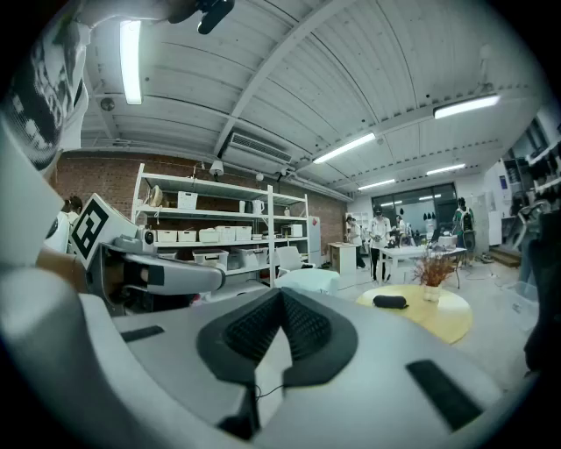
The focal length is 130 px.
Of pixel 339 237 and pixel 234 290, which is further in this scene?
pixel 339 237

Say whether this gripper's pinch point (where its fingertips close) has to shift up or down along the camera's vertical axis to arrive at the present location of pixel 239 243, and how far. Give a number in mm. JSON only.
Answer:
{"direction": "down", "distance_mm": 262}

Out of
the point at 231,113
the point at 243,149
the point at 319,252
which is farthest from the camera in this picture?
the point at 319,252

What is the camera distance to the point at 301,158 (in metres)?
2.331

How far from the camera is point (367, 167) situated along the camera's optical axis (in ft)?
10.758

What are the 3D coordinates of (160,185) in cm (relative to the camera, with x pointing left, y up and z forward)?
(171.3, 52.3, 147.0)

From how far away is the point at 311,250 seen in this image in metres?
2.933

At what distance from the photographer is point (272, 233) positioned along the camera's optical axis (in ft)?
7.440

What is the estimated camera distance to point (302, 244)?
2917 millimetres

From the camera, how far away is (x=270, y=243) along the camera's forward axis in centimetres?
222.6

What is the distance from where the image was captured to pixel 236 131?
6.573ft

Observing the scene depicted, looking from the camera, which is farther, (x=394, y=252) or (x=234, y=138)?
(x=234, y=138)

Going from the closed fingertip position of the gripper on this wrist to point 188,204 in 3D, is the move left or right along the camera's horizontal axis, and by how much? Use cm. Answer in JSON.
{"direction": "left", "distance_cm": 118.4}

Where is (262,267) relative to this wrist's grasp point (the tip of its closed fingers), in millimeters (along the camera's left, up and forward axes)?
(283, -675, 1949)

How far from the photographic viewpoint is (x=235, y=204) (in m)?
2.488

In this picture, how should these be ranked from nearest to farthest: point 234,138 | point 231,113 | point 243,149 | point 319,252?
1. point 231,113
2. point 234,138
3. point 243,149
4. point 319,252

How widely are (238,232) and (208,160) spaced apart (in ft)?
5.141

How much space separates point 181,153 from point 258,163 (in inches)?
58.41

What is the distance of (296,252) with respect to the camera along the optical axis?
2396 mm

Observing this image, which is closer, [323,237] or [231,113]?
[231,113]

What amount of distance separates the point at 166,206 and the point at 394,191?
265.13 inches

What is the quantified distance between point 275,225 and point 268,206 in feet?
2.824

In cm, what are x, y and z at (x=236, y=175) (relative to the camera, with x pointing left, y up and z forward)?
(93.2, 97.3, 261.8)

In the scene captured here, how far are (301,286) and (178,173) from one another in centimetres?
262.3

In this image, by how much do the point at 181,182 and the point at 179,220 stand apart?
2.312 ft

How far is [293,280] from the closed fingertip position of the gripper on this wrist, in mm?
1208

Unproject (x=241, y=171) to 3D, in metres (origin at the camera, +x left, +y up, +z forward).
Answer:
(0.845, 1.096, 2.694)
